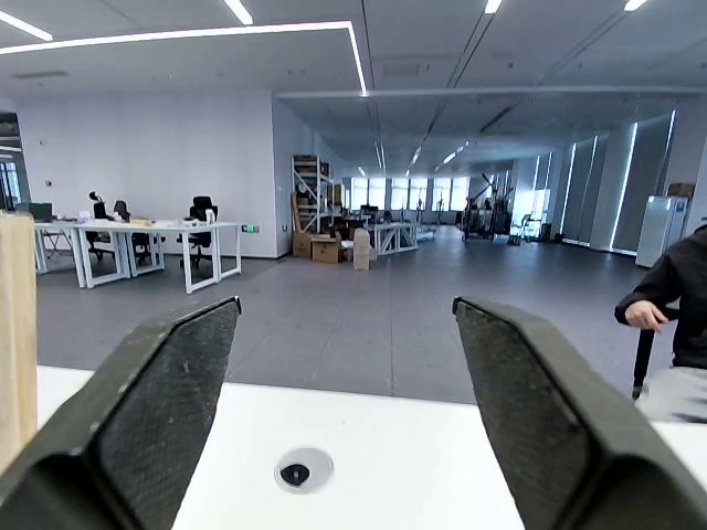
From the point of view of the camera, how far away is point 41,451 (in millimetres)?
57

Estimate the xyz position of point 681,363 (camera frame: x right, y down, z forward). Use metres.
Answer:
(1.037, 0.241, 1.039)

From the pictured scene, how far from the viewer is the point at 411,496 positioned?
0.298m

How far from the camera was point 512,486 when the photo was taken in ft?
0.245

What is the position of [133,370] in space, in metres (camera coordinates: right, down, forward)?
(-0.039, 0.015, 0.060)

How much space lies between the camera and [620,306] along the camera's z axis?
1.101 m

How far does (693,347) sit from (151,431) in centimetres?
146.0

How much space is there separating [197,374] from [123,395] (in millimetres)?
18

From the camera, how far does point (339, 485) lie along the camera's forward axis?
30.7 centimetres

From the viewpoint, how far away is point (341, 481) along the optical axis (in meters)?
0.311

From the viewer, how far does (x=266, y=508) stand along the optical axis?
0.286m

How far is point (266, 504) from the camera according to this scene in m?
0.291

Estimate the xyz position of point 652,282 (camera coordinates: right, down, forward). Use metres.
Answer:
(0.999, -0.015, 1.104)

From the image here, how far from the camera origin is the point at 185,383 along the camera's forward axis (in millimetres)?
72

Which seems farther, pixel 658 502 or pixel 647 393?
pixel 647 393

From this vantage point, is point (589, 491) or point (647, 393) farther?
point (647, 393)

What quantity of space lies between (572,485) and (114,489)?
0.086 m

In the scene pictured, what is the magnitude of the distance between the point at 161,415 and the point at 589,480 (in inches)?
3.13

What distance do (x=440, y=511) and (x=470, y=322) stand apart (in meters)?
0.270
